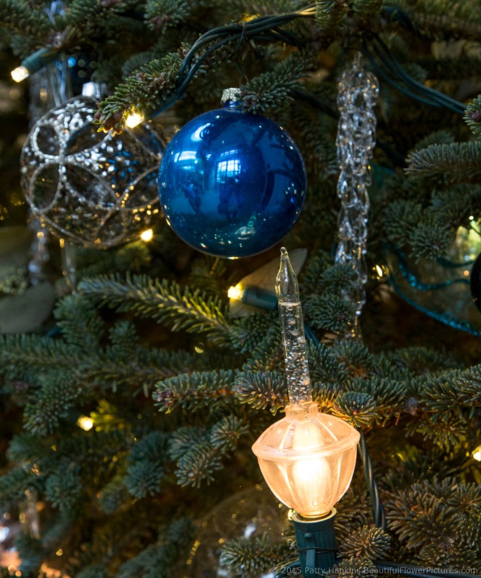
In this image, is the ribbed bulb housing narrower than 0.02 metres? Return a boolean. false
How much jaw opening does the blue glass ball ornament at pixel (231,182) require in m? 0.07 metres
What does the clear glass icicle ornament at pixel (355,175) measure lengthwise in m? 0.14 metres
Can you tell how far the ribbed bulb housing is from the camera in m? 0.35 metres
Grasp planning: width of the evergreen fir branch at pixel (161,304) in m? 0.02 metres
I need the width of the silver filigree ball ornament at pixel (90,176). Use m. 0.08 metres
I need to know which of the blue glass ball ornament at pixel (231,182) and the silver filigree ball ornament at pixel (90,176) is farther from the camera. the silver filigree ball ornament
